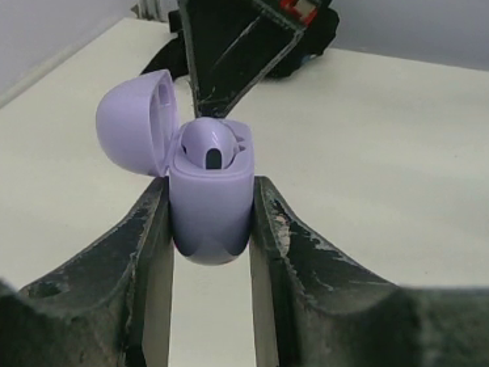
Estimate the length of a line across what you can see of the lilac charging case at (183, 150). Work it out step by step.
Actual size ~ 4.7 cm
Opposite edges: (131, 80), (248, 236)
Size in the image = sqrt((248 - 131)**2 + (236 - 80)**2) = 195 px
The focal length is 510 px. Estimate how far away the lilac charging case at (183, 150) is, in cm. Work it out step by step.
Depth = focal length * actual size / size in the image = 510 * 4.7 / 195 = 12.3 cm
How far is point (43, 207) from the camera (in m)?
0.562
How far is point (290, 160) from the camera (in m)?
0.585
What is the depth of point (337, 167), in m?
0.569
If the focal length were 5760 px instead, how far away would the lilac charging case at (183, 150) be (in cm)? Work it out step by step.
Depth = focal length * actual size / size in the image = 5760 * 4.7 / 195 = 138.8 cm
